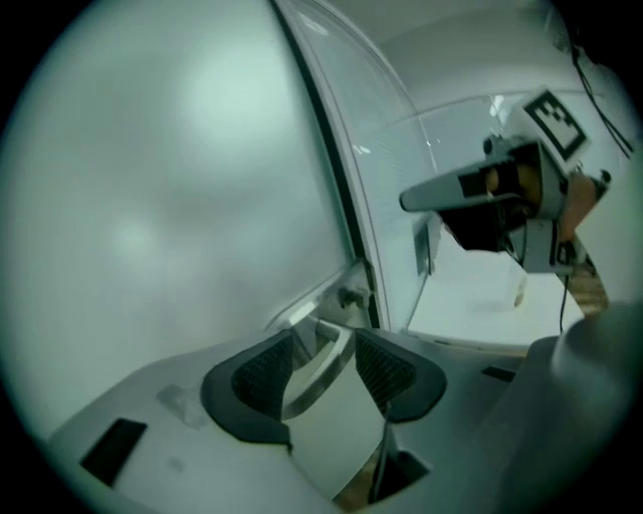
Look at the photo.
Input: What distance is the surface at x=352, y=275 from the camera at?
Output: 22.5 cm
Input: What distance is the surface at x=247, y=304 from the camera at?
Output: 13.6 cm
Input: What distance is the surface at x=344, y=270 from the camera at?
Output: 22.9 cm
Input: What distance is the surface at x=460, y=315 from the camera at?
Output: 36.8 cm
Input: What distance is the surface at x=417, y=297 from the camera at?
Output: 53.0 cm
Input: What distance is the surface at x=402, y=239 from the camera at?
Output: 45.8 cm
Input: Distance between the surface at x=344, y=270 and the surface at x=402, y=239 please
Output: 32.9 cm
